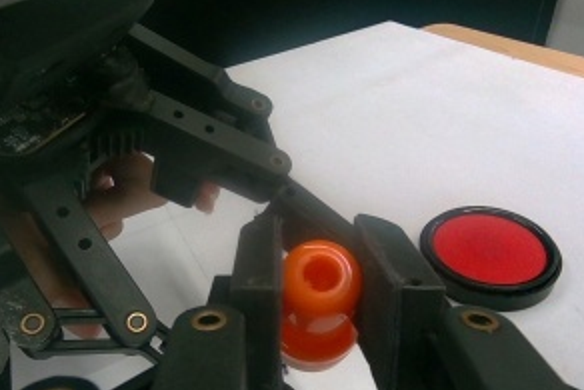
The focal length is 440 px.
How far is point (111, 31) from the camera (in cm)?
9.1
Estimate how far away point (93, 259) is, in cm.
10.5
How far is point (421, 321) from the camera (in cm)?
7.5
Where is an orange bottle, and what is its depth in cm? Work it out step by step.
Location: (323, 273)
Edges: (322, 241), (322, 369)
Size in the image = 369 − 241 = 128 px
Real size ≈ 2.8 cm
Distance = focal length × real size ÷ size in the image = 440 × 2.8 ÷ 128 = 9.6 cm
